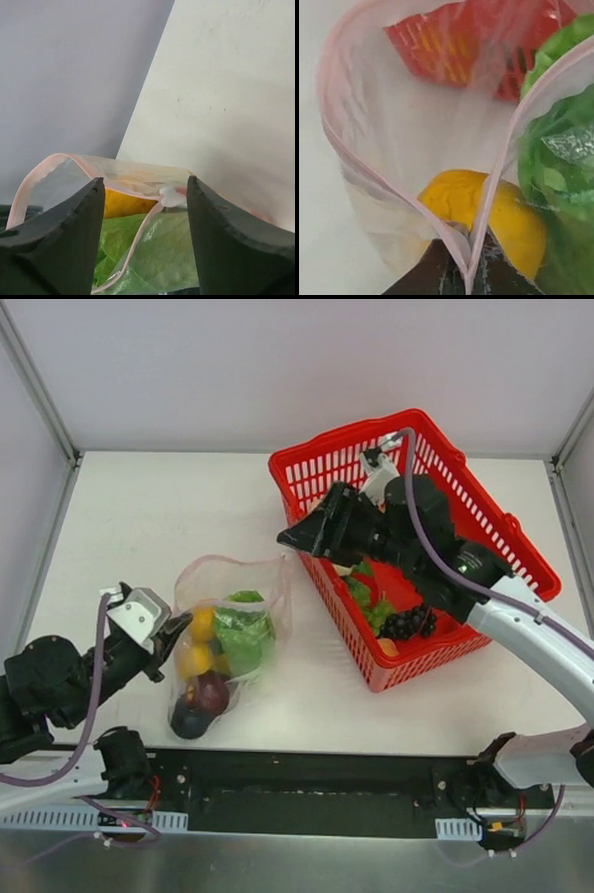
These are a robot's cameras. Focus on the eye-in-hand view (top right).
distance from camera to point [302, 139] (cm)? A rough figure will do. 59 centimetres
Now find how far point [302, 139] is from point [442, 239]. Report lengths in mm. 497 millimetres
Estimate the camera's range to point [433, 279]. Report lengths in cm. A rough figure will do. 10 centimetres
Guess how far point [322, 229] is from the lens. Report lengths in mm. 513 millimetres
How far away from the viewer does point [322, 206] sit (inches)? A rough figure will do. 21 inches
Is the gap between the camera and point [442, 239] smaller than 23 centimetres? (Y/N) Y
